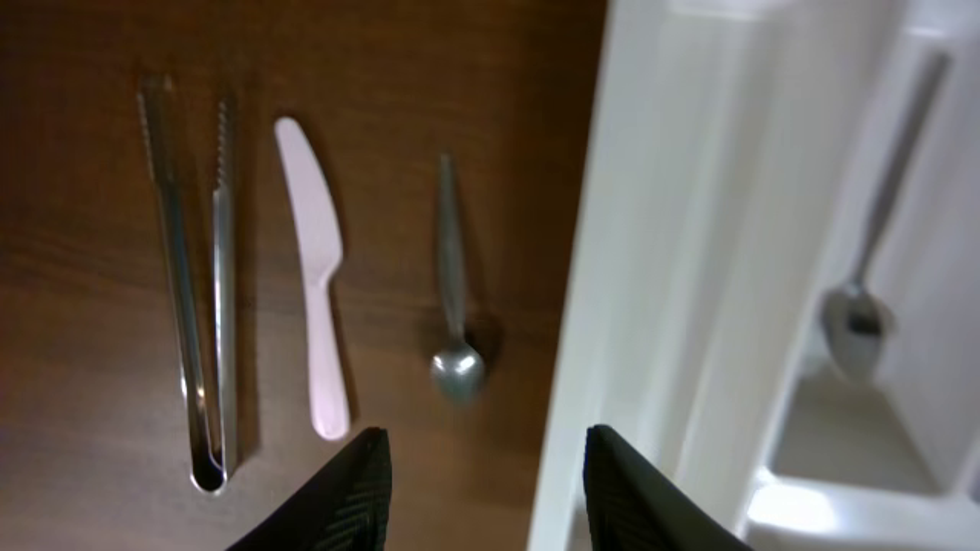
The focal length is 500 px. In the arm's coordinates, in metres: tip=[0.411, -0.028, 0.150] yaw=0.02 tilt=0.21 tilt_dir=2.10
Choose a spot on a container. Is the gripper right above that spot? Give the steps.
Container: pixel (674, 230)
Going straight down, the gripper lands at: (522, 258)
Offset right in the image ≈ 0.072 m
Offset up in the image ≈ 0.017 m
Image right, in the arm's axes = (cos(yaw), sin(yaw)) = (cos(0.02), sin(0.02)) = (1.000, 0.020)
Image up, in the arm's axes = (-sin(yaw), cos(yaw)) = (-0.020, 1.000)
Move = offset right × image right + offset up × image up = 0.072 × (1.000, 0.020) + 0.017 × (-0.020, 1.000) = (0.072, 0.018) m
Target = tip + move = (0.411, -0.028) + (0.072, 0.018) = (0.483, -0.010) m
Length of the move = √(0.072² + 0.018²) = 0.074 m
Lined up (within 0.02 m)? 0.074 ≥ 0.02, so no
